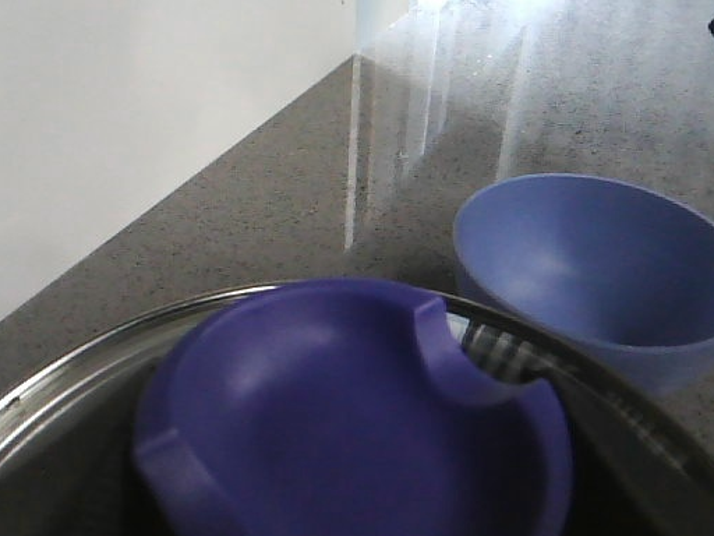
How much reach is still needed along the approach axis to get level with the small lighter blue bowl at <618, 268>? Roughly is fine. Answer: Around 27 cm to go.
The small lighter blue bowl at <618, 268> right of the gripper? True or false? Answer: True.
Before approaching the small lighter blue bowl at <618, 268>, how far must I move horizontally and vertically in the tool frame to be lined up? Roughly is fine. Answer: Shift 16 cm to the right and 10 cm down.
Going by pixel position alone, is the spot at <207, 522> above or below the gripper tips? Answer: The spot at <207, 522> appears below the gripper tips in the shot.
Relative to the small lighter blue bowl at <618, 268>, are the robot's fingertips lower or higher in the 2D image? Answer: In the 2D image, the robot's fingertips appear lower than the small lighter blue bowl at <618, 268>.
